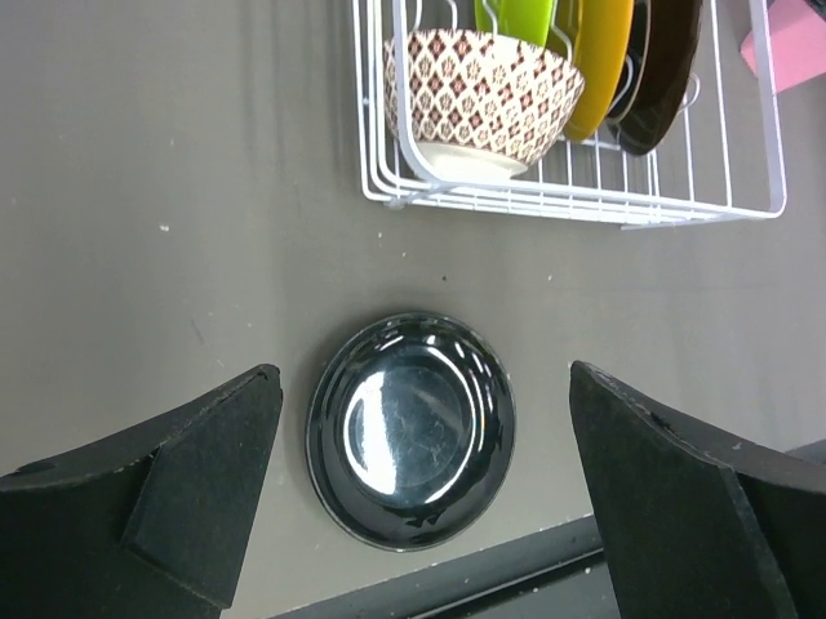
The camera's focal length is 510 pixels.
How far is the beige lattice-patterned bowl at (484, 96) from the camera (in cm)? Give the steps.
Physical span ≈ 7.0 cm
Edge pixels: (495, 35), (495, 178)
Span in the image = 178 − 35 = 143 px
Depth = focal length × physical span / span in the image = 510 × 7.0 / 143 = 25.0 cm
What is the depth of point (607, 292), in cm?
43.1
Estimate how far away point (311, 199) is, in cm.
31.6
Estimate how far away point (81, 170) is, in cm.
26.0
